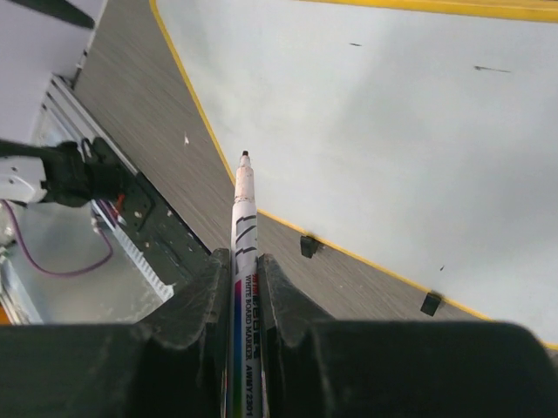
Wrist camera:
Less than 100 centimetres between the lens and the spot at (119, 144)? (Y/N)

Y

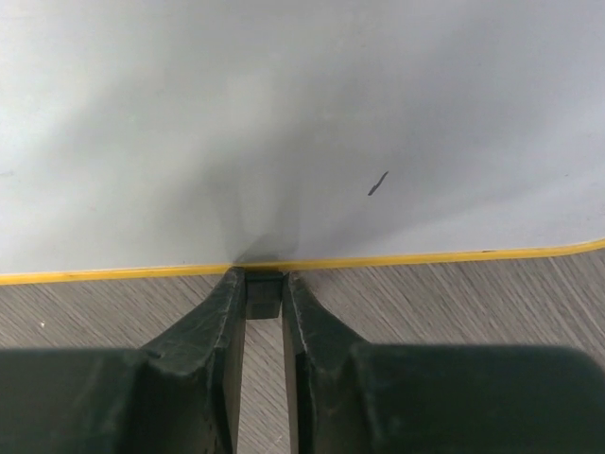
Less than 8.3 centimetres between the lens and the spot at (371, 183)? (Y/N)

N

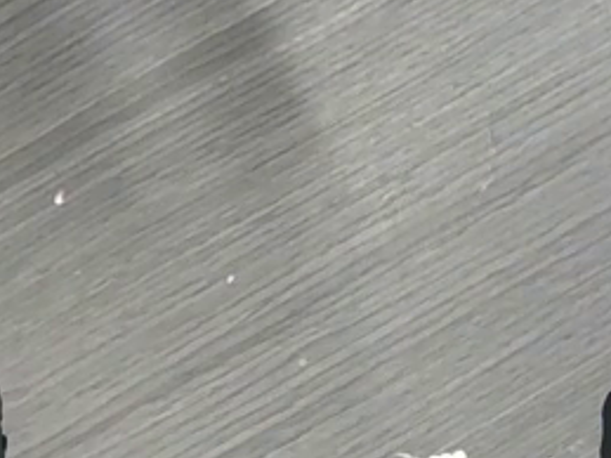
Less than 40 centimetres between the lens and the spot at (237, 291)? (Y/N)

Y

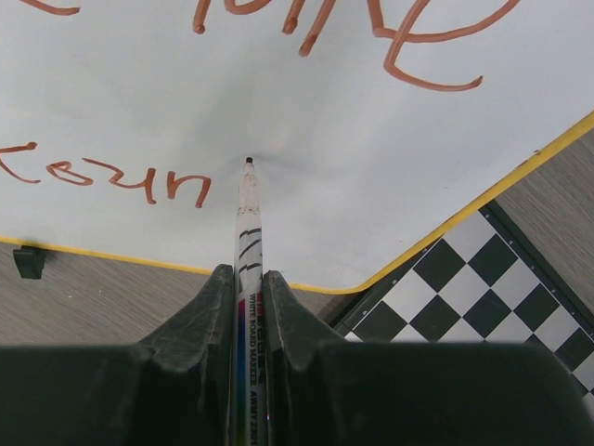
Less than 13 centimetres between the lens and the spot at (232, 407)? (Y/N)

Y

